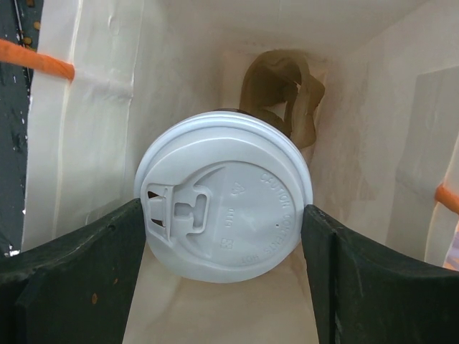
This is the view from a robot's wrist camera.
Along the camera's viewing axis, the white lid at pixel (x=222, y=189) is 5.4 inches out.
